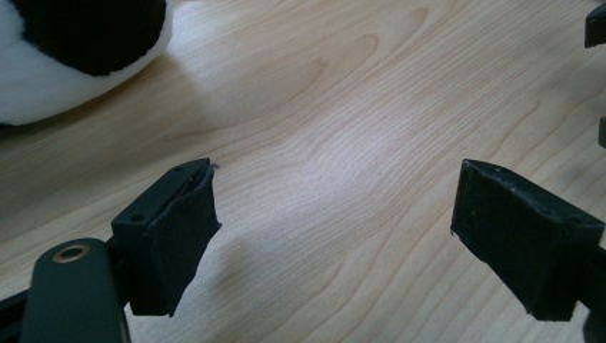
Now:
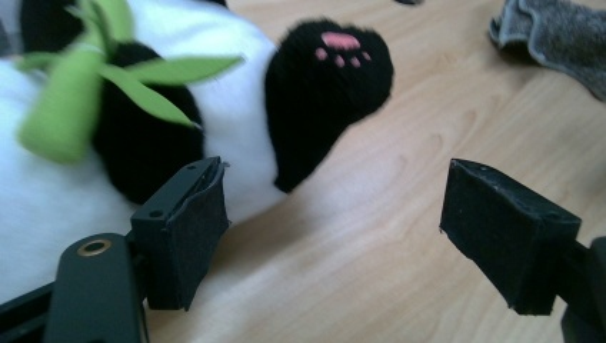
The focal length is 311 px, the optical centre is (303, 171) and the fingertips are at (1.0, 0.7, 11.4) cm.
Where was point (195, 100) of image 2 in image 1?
out of view
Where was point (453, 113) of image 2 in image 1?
[398, 11]
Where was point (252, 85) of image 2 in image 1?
out of view
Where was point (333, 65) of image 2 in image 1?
out of view
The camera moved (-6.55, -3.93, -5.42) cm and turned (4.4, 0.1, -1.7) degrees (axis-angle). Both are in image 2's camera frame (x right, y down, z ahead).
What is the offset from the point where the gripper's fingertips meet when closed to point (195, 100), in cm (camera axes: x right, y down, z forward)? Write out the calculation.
In image 1: out of view, so can't triangulate
Depth ≈ 12.1 cm
Right of the camera = (x − centre x) × depth ÷ focal length = (195 − 303) × 12.1 ÷ 311 = -4.2 cm
Down from the camera = (y − centre y) × depth ÷ focal length = (100 − 171) × 12.1 ÷ 311 = -2.8 cm
Offset = (right, down, depth) − fingertips = (-4.2, -2.8, 12.1) − (1.0, 0.7, 11.4) = (-5.2, -3.5, 0.7) cm
If I closed now, would that point be between the fingertips? no
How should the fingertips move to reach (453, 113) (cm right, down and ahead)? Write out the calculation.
In image 1: (398, 11)
Lens distortion: small
Corrected for the turn = (398, 11) rotated by (-4.4, -0.1, 1.7) degrees = (398, 43)
Shift in y = 43 − 113 = -70 px
Pixels from centre = 43 − 171 = -128 px
Depth = (focal length × move down − pixels from centre × move ahead) ÷ shift = (311 × (-3.93) − (-128) × (-5.42)) ÷ (-70) = (-1222.23 − 693.76) ÷ (-70) = -1915.99 ÷ (-70) = 27.4 cm
Right of the camera = (x − centre x) × depth ÷ focal length = (453 − 303) × 27.4 ÷ 311 = 13.2 cm
Down from the camera = (y − centre y) × depth ÷ focal length = (113 − 171) × 27.4 ÷ 311 = -5.1 cm
Offset = (right, down, depth) − fingertips = (13.2, -5.1, 27.4) − (1.0, 0.7, 11.4) = (12.2, -5.8, 16.0) cm
If I closed now, would that point be between the fingertips? no
